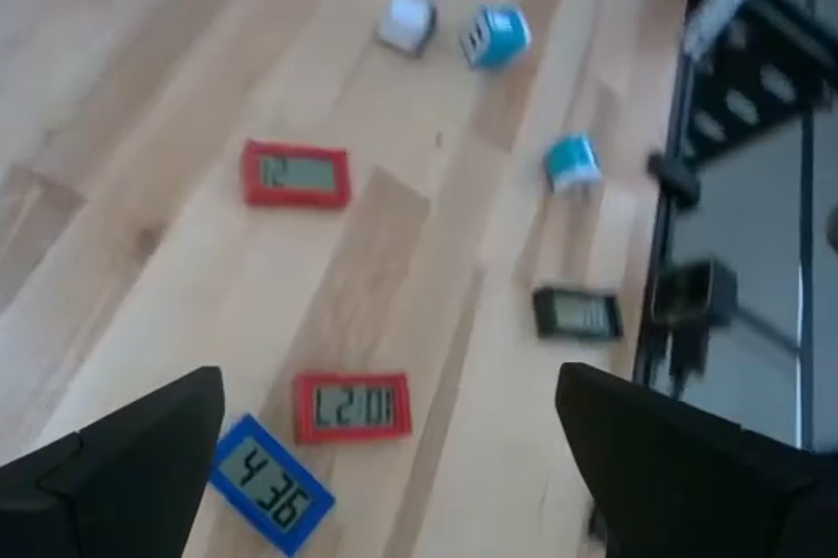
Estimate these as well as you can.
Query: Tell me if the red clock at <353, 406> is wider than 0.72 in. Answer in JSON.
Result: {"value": true}
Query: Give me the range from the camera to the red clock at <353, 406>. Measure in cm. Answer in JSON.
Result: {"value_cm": 28.4}
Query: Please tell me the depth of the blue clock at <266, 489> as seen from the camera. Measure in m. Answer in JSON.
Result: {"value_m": 0.254}
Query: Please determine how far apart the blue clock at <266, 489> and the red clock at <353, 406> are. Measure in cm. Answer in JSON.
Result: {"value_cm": 6.2}
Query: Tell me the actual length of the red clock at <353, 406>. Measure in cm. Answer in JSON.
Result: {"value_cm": 6.4}
